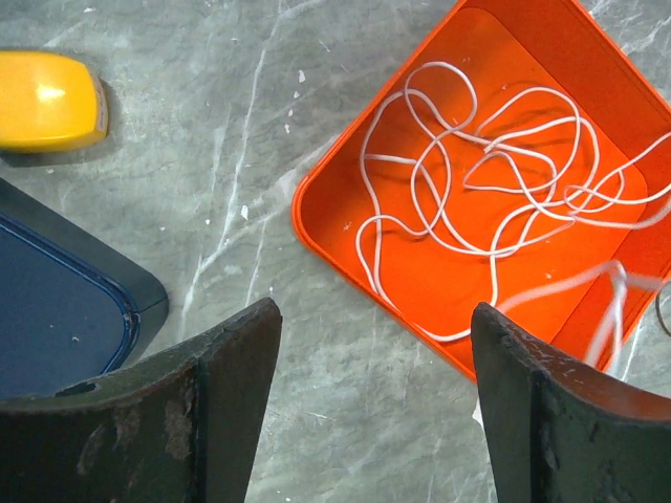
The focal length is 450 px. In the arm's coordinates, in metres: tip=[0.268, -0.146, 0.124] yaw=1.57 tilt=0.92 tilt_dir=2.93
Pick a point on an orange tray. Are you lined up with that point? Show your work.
Orange tray: at (522, 44)
Going straight down, the gripper lands at: (328, 285)
Error right in the picture: about 0.118 m
Error up in the picture: about 0.150 m
Picture right, in the arm's axes = (cos(yaw), sin(yaw)) = (cos(1.57), sin(1.57)) = (0.001, 1.000)
Picture up, in the arm's axes = (-sin(yaw), cos(yaw)) = (-1.000, 0.001)
Move = error right * picture right + error up * picture up = 0.118 * (0.001, 1.000) + 0.150 * (-1.000, 0.001) = (-0.150, 0.118) m
New position = tip + move = (0.268, -0.146) + (-0.150, 0.118) = (0.118, -0.028) m
Length of the move = sqrt((-0.150)^2 + 0.118^2) = 0.191 m
Lined up (within 0.02 m)? 0.191 >= 0.02, so no
